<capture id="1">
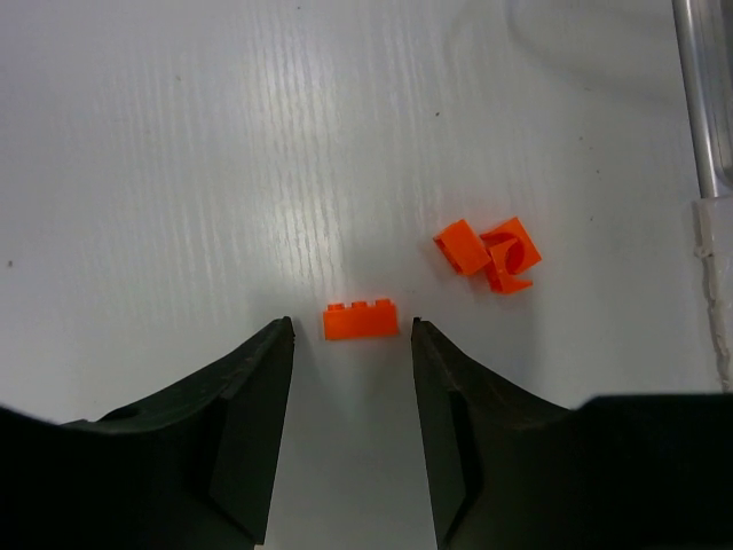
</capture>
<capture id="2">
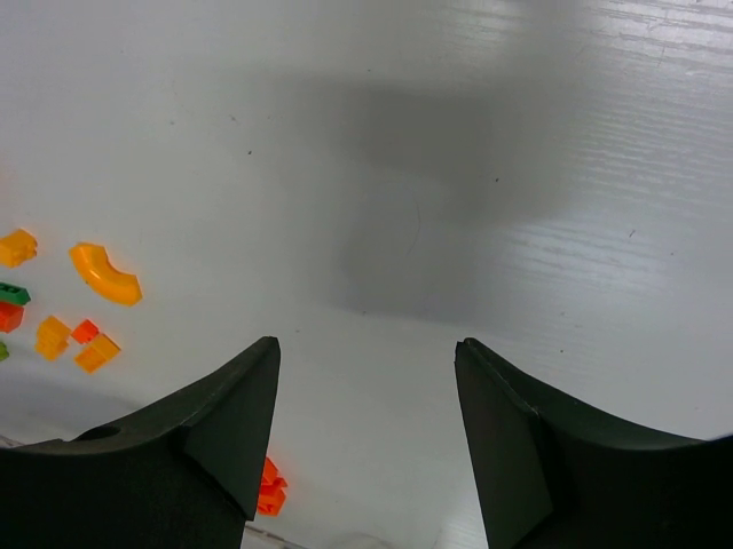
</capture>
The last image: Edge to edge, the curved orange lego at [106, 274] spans 0.7 inches.
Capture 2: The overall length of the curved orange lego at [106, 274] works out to 1.7 inches.
